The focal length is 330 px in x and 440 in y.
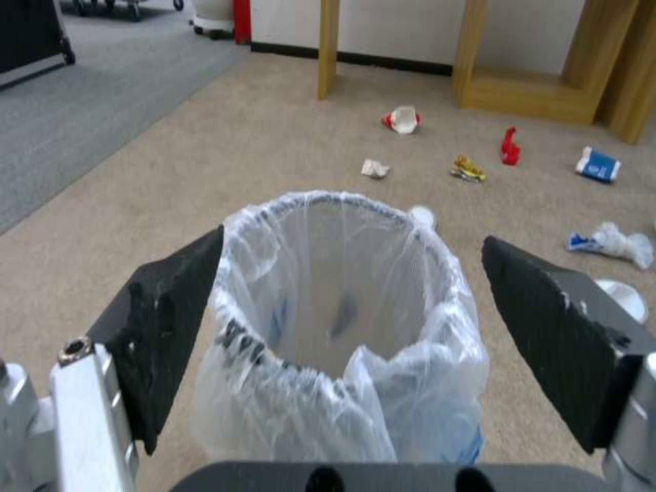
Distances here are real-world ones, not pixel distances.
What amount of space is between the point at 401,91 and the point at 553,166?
733mm

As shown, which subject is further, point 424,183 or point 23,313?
point 424,183

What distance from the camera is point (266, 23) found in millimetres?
1963

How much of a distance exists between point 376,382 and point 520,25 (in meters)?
2.040

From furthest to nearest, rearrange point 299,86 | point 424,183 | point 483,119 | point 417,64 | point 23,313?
point 417,64, point 299,86, point 483,119, point 424,183, point 23,313

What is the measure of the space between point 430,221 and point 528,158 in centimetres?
59.2

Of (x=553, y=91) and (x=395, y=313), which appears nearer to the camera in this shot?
(x=395, y=313)

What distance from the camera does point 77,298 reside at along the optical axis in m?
0.637

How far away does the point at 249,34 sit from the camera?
2.115 metres

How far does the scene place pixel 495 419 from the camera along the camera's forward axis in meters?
0.515

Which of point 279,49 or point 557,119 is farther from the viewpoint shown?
point 279,49

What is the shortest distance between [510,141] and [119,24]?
265.4cm

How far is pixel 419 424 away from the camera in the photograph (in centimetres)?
24.4

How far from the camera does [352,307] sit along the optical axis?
449 millimetres

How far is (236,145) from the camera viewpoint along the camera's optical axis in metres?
1.122

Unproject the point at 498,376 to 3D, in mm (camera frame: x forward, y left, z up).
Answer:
(569, -285, -164)

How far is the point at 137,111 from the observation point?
1306 millimetres

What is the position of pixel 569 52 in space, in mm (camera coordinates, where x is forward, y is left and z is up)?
(1716, -1227, 758)

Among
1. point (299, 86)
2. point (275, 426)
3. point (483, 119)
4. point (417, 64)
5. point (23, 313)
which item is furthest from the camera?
point (417, 64)

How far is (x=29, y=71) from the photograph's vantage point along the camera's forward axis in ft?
4.843

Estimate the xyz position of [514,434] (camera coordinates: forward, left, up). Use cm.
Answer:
(50.1, -27.6, -21.1)

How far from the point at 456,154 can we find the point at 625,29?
0.874 metres

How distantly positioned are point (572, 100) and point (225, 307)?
169.5 centimetres
